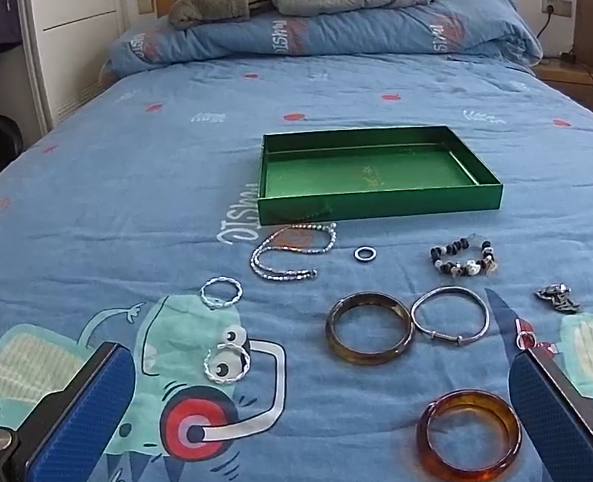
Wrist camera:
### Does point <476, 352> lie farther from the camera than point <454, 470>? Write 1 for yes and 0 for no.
1

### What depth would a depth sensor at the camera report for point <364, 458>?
About 27.9 cm

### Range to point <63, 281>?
About 46.2 cm

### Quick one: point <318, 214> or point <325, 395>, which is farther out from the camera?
Point <318, 214>

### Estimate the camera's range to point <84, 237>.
About 53.1 cm

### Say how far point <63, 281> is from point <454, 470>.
About 44.0 cm

